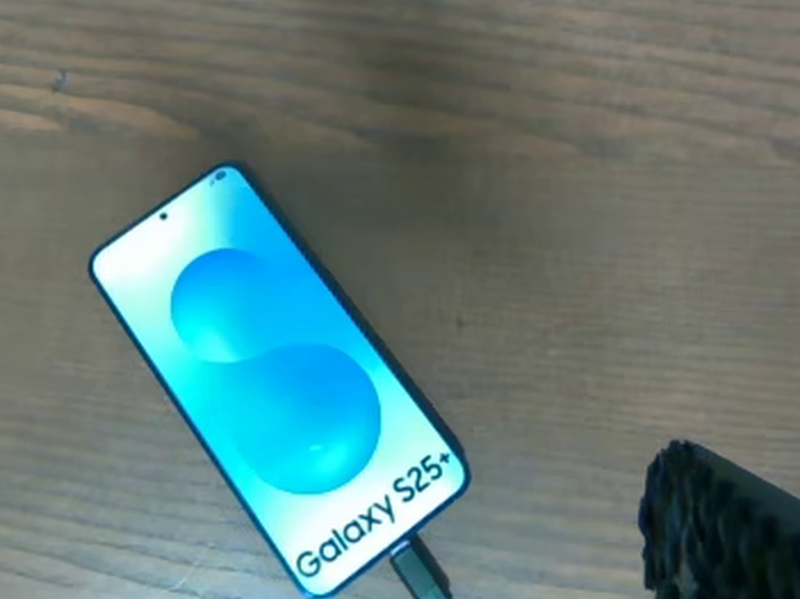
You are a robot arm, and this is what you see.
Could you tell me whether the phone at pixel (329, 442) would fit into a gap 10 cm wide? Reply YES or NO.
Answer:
YES
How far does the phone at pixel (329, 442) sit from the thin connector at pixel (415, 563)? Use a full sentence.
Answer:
The distance from the thin connector at pixel (415, 563) to the phone at pixel (329, 442) is 5.2 cm.
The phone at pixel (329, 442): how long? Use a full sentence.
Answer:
The estimate for the length of the phone at pixel (329, 442) is 15.2 cm.
